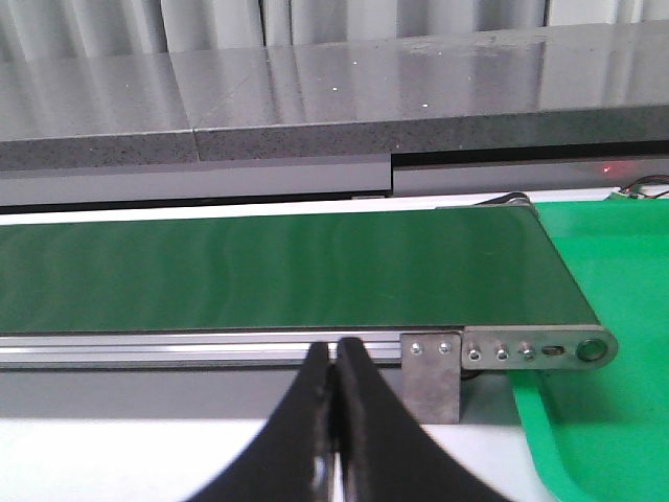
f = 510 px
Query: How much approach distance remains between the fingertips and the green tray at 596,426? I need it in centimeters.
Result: 14.8
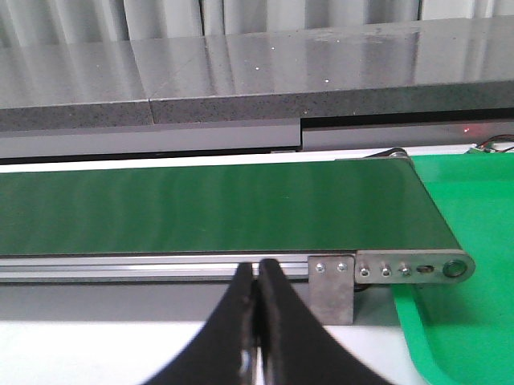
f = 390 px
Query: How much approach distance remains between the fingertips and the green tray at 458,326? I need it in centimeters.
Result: 14.8
